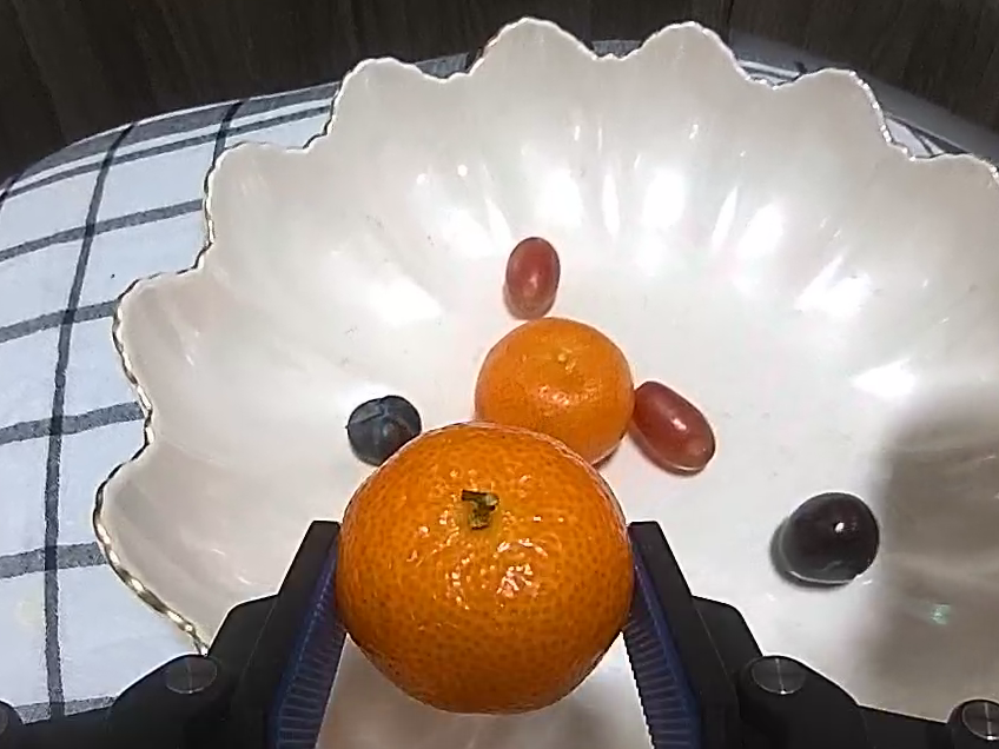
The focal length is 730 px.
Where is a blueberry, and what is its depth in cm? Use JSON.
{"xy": [382, 429], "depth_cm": 21.2}
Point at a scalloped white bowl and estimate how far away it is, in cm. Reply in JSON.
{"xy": [727, 212], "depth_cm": 26.2}
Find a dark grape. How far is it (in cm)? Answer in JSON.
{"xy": [826, 537], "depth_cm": 17.4}
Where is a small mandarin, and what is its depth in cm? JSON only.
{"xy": [555, 388], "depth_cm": 19.2}
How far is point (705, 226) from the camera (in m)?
0.27
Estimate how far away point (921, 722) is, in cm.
6.6
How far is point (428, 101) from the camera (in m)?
0.25
